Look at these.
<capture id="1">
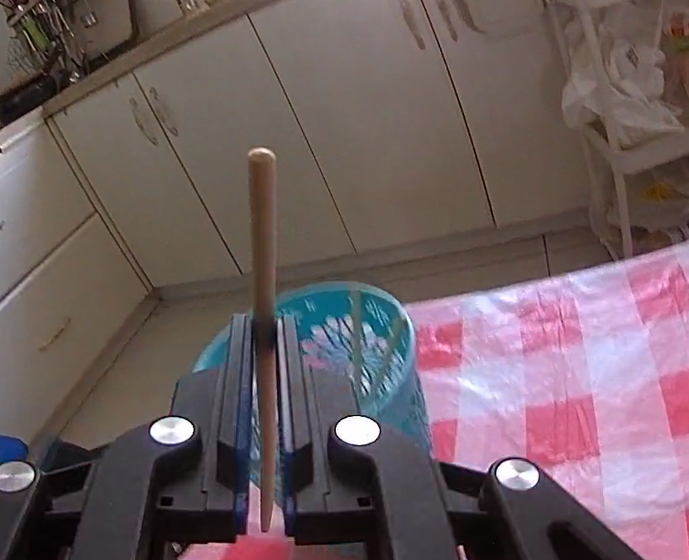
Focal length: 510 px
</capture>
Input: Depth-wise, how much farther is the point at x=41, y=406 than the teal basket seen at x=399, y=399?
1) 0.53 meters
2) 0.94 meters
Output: 2) 0.94 meters
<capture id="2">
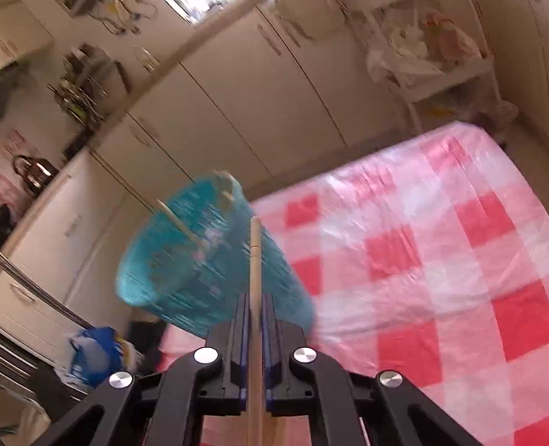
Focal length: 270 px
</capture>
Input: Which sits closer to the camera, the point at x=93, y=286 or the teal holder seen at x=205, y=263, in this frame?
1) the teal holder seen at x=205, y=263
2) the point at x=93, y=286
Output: 1) the teal holder seen at x=205, y=263
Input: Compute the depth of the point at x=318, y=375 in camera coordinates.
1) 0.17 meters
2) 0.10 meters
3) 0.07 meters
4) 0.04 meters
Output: 3) 0.07 meters
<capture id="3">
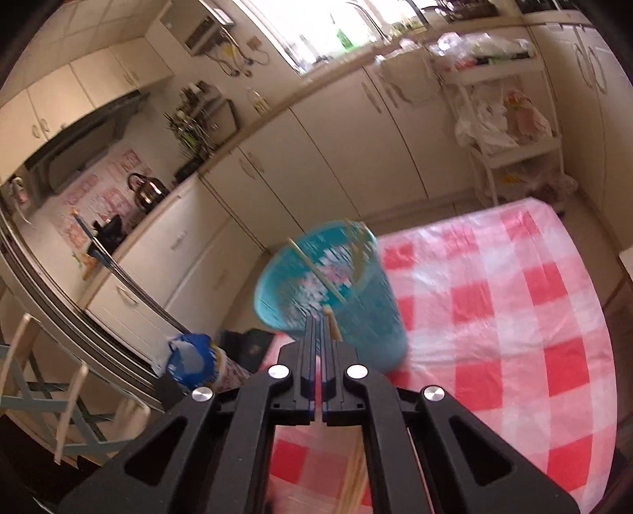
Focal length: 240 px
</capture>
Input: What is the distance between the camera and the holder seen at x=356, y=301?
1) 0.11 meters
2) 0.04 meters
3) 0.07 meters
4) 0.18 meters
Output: 4) 0.18 meters
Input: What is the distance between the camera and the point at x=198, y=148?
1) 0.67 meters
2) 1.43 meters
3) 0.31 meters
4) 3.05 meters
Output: 2) 1.43 meters
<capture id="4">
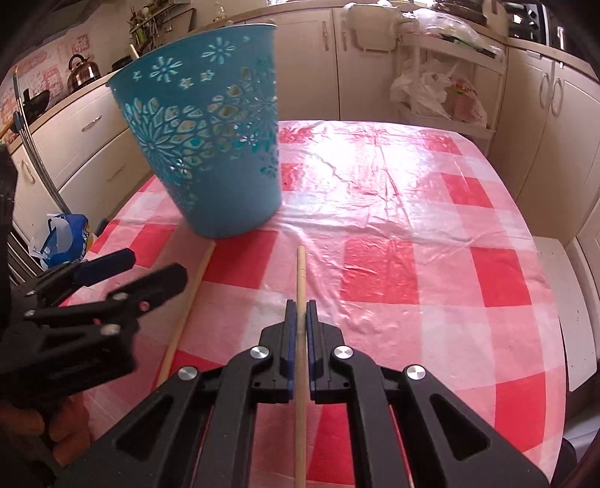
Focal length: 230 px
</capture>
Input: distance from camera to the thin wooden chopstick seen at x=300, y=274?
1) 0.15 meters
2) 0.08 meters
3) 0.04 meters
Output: 1) 0.15 meters
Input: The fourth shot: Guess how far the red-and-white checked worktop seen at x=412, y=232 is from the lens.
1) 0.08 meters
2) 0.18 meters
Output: 2) 0.18 meters
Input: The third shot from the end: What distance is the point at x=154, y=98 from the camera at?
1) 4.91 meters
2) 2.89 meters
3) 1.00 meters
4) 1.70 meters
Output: 3) 1.00 meters
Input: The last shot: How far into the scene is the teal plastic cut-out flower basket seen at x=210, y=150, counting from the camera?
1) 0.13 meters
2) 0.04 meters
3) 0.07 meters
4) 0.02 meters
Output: 1) 0.13 meters
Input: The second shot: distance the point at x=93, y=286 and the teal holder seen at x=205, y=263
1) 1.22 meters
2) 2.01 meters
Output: 1) 1.22 meters
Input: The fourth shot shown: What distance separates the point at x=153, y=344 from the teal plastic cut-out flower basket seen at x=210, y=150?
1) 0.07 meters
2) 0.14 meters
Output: 2) 0.14 meters
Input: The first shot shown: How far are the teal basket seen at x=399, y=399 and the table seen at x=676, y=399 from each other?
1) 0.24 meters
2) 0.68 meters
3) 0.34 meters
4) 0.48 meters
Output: 1) 0.24 meters
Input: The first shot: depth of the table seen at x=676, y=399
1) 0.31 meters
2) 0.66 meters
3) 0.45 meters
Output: 1) 0.31 meters
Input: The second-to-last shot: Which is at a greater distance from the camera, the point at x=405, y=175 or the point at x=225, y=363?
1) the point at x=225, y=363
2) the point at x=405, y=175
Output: 2) the point at x=405, y=175
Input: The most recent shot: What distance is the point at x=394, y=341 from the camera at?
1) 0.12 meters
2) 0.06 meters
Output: 1) 0.12 meters
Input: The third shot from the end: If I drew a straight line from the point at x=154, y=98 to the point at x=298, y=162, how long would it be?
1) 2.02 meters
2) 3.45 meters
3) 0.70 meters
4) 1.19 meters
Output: 3) 0.70 meters
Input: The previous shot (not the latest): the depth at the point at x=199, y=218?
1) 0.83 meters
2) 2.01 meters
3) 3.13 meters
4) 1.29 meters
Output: 4) 1.29 meters
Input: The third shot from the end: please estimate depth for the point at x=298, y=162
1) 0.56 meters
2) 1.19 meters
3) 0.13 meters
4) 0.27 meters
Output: 2) 1.19 meters
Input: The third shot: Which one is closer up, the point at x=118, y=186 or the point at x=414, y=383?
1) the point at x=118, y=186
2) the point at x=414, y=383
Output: 2) the point at x=414, y=383
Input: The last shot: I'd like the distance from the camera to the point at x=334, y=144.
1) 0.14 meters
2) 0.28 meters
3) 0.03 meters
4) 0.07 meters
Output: 2) 0.28 meters
